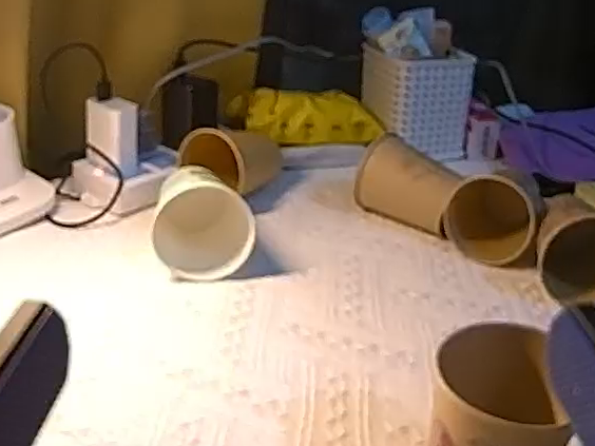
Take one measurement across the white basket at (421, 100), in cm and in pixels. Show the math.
True size: about 11.7 cm
Edge pixels: (361, 99), (469, 106)
Apparent size = sqrt((469 - 361)^2 + (106 - 99)^2) = 108 px
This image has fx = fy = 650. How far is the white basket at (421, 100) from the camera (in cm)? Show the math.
Depth = focal length * true size / apparent size = 650 * 11.7 / 108 = 70.4 cm
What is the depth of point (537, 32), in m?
1.212
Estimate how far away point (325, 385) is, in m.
0.352
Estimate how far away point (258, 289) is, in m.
0.443
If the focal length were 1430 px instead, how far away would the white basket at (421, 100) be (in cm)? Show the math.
Depth = focal length * true size / apparent size = 1430 * 11.7 / 108 = 154.9 cm
